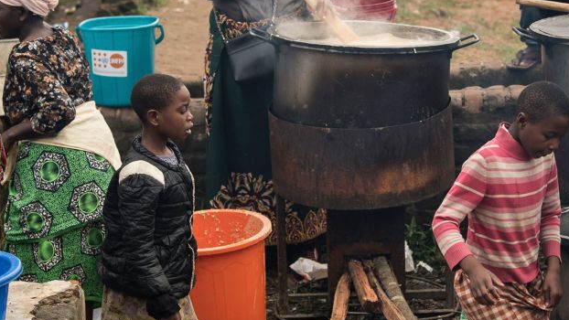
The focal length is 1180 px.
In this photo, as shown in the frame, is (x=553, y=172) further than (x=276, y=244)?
No

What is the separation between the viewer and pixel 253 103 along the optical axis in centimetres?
628

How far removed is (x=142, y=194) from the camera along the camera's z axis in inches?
162

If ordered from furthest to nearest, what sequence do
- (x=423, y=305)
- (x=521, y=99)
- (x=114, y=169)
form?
(x=423, y=305) > (x=114, y=169) > (x=521, y=99)

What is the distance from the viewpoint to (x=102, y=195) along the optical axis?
4.96m

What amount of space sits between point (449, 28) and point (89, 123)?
19.0ft

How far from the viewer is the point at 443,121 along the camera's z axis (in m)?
5.60

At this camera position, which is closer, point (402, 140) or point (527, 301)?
point (527, 301)

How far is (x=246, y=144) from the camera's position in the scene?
630 centimetres

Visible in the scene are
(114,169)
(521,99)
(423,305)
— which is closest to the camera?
(521,99)

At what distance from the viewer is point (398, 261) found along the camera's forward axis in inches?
231

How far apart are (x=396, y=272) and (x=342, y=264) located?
0.28 m

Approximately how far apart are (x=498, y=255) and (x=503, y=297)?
0.15 metres

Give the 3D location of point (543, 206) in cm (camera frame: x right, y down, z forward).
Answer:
(90, 16, 408)

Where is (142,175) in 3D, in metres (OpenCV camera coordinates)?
(-0.49, 0.05, 4.11)

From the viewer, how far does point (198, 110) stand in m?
6.51

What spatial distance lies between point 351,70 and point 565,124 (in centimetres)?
165

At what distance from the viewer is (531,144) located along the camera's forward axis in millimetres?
3891

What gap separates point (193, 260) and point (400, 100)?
4.90 feet

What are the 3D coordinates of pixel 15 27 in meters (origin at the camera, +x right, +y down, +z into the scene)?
(-1.10, -0.54, 4.88)

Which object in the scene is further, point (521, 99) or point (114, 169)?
point (114, 169)

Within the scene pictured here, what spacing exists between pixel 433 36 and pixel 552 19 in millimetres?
647

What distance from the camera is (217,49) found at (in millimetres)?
6216
